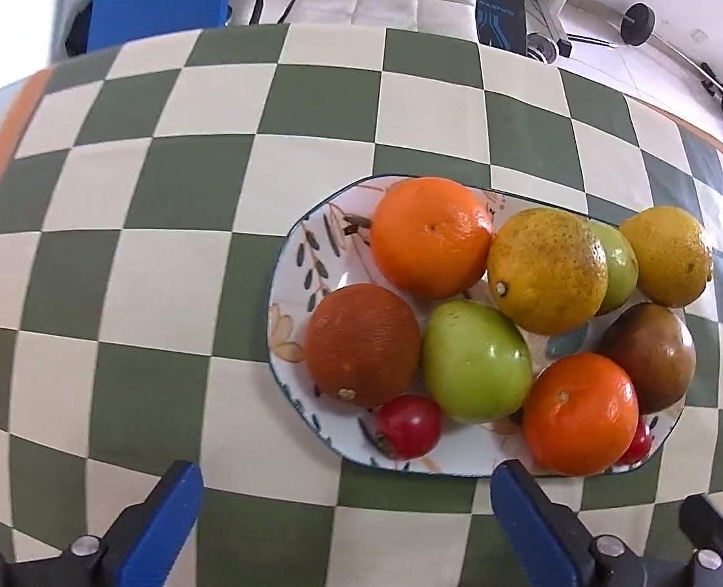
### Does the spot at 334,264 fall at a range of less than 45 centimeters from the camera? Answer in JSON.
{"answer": true}

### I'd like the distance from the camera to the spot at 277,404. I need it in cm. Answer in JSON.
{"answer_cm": 20.4}

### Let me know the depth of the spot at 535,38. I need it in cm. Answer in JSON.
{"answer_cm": 117.8}

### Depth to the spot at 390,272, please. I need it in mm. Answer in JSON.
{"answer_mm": 187}

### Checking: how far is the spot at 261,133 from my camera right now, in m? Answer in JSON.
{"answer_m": 0.247}

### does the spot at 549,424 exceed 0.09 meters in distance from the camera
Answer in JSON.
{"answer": true}

